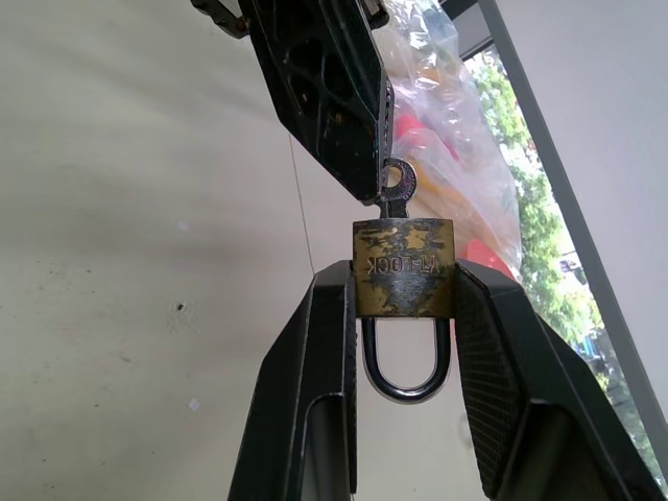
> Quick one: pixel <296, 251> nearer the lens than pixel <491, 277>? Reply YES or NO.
NO
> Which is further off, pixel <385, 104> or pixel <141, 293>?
pixel <141, 293>
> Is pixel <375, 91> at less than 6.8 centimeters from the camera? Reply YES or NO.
NO
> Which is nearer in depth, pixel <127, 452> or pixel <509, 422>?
pixel <509, 422>
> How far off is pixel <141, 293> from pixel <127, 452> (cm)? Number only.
7.1
